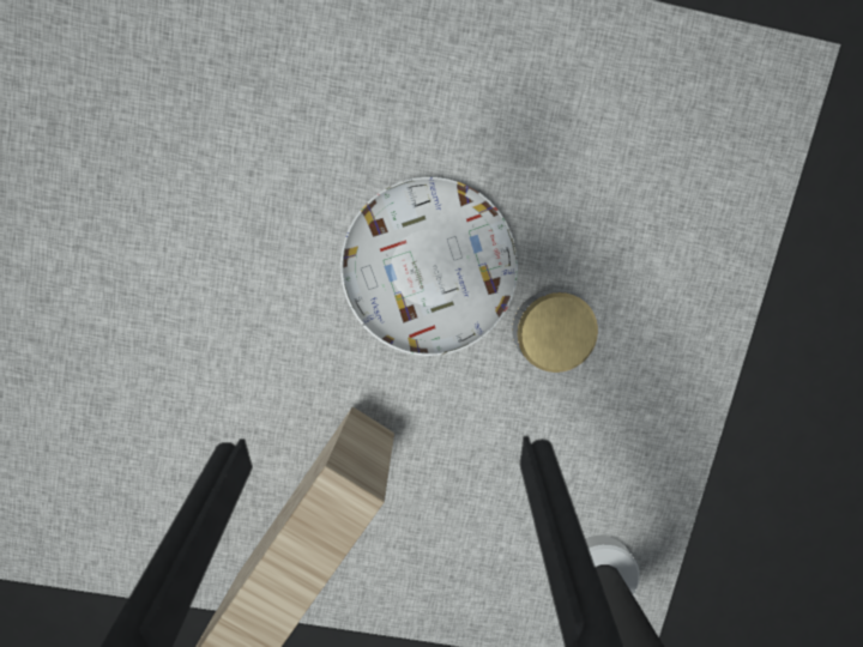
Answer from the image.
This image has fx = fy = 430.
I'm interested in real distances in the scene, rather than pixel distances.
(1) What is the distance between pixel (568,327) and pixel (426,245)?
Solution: 17 centimetres
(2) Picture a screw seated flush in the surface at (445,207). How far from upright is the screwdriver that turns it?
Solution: 31°
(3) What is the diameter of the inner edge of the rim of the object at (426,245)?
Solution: 17 centimetres
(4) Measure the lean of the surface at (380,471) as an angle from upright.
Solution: 0°
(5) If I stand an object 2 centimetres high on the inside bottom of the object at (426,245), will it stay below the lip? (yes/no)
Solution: yes
